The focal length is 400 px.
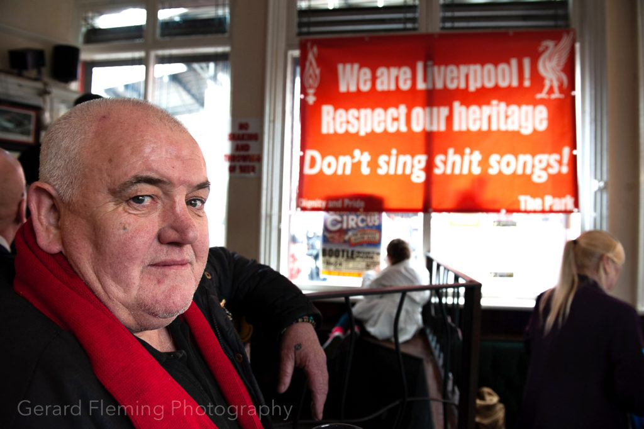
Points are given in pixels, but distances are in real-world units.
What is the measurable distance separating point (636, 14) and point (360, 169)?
2532 millimetres

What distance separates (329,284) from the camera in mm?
3617

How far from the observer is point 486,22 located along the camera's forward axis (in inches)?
138

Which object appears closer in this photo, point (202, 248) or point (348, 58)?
point (202, 248)

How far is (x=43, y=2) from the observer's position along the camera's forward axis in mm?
3850

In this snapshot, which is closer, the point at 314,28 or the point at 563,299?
the point at 563,299

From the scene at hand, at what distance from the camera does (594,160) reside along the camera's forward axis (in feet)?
10.6

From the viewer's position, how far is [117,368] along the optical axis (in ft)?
1.96

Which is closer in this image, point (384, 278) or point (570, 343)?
point (570, 343)

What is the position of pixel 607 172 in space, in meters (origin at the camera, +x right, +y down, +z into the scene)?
(2.29, -0.34, 3.17)

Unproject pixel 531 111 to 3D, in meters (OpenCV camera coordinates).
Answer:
(1.74, -0.86, 3.29)

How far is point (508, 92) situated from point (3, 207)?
3.46m

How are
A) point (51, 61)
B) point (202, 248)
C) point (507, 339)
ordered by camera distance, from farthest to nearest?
point (51, 61), point (507, 339), point (202, 248)

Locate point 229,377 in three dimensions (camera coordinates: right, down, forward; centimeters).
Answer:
(-20, 35, 85)

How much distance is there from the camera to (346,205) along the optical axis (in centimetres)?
347

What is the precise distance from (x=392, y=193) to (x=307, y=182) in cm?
75

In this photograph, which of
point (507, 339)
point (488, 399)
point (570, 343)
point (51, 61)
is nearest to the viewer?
point (570, 343)

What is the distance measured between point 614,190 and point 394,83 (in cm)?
198

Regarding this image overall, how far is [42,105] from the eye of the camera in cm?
355

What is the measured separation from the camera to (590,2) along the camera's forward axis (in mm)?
3295

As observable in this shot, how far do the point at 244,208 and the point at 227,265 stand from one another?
2445 mm

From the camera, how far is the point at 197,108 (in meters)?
3.81

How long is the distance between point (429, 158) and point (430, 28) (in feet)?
3.86
